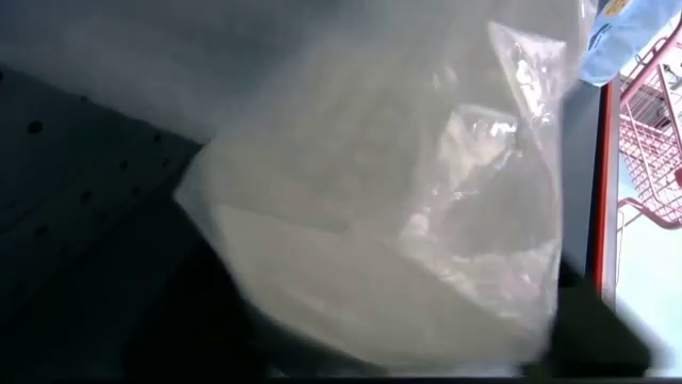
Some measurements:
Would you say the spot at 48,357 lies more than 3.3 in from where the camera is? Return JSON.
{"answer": true}
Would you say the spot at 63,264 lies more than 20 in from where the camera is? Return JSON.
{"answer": false}
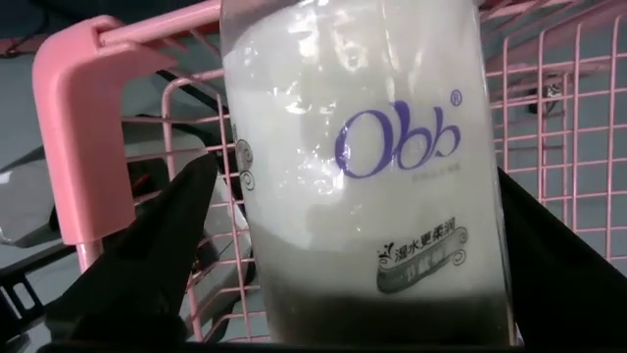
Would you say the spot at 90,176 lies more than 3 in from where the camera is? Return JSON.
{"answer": true}
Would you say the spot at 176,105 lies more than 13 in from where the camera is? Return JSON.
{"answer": true}
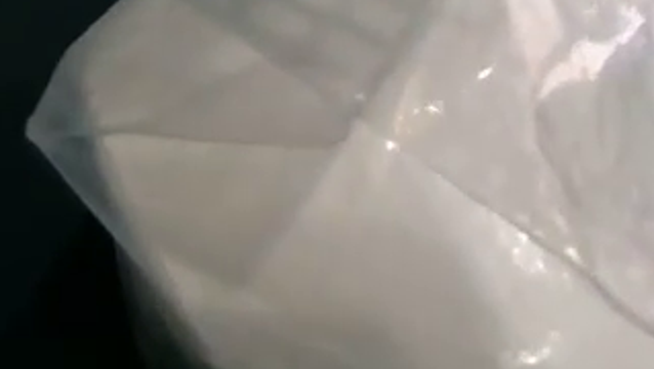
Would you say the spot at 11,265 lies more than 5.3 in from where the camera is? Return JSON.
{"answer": true}
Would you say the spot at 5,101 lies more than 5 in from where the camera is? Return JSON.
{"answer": true}
